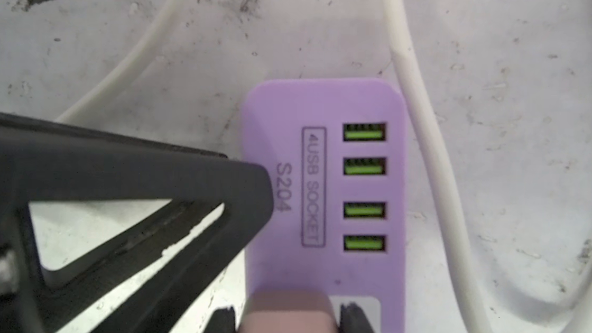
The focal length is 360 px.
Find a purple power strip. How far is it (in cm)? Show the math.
Pixel: (298, 116)
Opposite edges: (264, 228), (404, 228)
Size in pixels = 404 − 264 = 140 px
Actual size ≈ 3.9 cm
Depth = focal length × actual size / size in pixels = 360 × 3.9 / 140 = 10.0 cm
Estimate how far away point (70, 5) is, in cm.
14.0
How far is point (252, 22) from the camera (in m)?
0.137
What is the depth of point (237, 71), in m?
0.138
